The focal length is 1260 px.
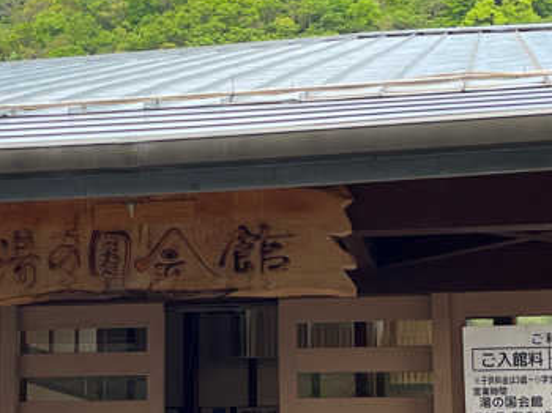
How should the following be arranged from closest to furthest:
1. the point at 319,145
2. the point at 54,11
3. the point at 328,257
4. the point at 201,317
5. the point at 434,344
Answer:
the point at 319,145 < the point at 328,257 < the point at 434,344 < the point at 201,317 < the point at 54,11

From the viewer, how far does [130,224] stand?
560 cm

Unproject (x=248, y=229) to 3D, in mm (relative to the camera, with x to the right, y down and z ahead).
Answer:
(-121, 100, 5524)

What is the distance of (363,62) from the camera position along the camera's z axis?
25.3 ft

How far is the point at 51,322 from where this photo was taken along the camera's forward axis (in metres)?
7.14

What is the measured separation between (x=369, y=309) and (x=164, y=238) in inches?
68.9

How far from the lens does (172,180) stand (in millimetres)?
4789

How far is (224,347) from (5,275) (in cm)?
620

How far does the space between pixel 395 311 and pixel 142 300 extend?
1420 millimetres

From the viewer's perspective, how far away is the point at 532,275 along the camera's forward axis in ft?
22.7

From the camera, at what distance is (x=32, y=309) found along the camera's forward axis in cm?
714

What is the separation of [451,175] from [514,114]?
34cm

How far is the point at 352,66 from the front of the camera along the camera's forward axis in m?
7.26

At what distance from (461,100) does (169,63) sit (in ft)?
14.4

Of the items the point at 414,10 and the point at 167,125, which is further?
the point at 414,10

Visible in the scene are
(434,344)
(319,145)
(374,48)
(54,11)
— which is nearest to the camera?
(319,145)

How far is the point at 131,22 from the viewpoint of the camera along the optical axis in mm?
27372

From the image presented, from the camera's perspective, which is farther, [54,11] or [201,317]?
[54,11]

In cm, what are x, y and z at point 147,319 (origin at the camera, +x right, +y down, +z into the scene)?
(-73, 64, 709)

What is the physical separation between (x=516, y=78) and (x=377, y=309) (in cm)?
194

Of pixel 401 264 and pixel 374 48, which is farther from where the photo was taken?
pixel 374 48

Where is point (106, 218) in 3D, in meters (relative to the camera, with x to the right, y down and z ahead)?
(-0.76, 0.05, 5.61)

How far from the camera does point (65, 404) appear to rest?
704cm
